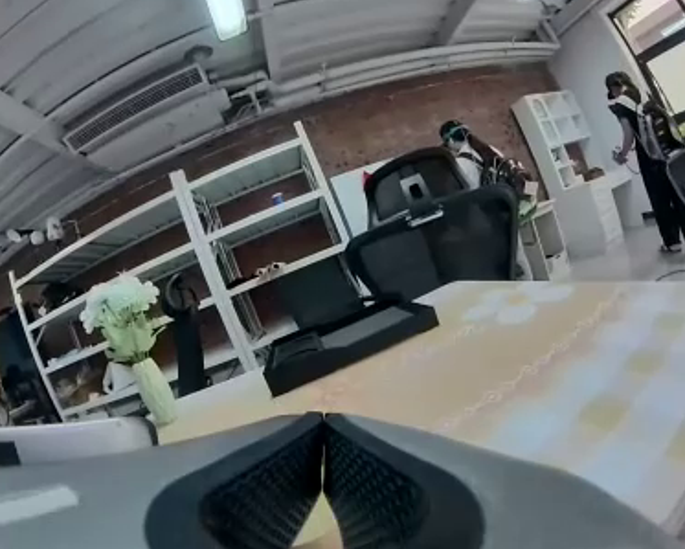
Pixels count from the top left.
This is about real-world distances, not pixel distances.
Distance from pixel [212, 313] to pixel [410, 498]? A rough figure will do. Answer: ~103 inches
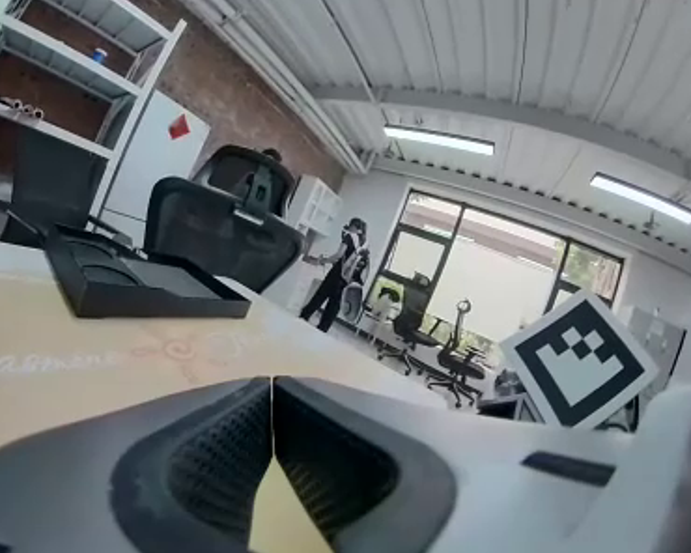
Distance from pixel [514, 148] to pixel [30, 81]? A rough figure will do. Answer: ~176 inches
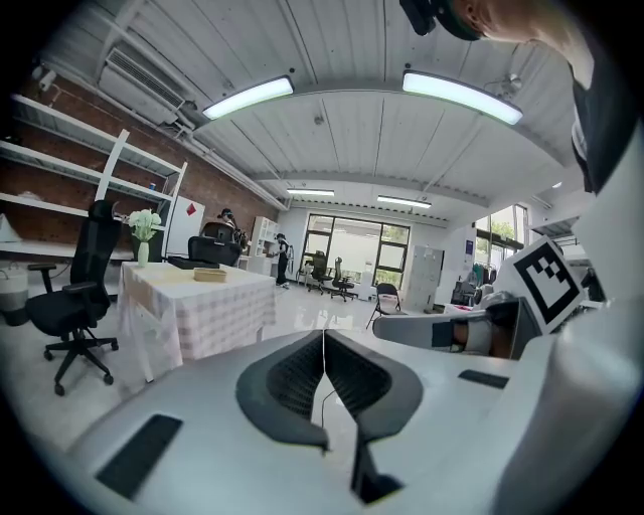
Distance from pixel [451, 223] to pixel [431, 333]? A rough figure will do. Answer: ~225 inches
